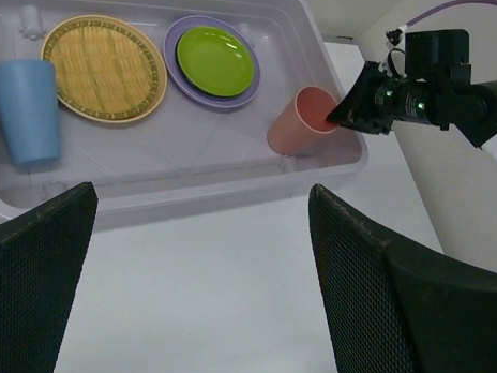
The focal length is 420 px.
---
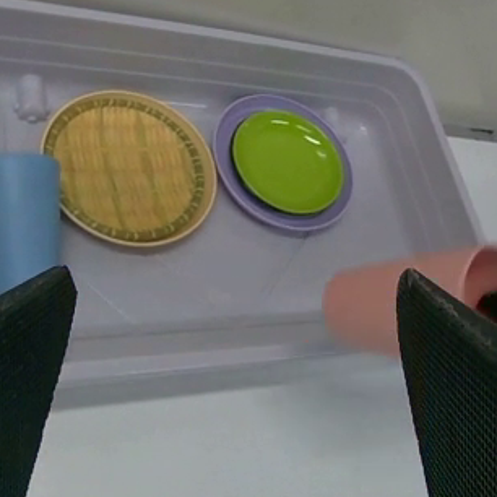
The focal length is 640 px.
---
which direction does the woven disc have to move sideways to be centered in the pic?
right
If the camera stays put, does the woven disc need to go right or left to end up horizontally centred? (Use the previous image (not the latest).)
right
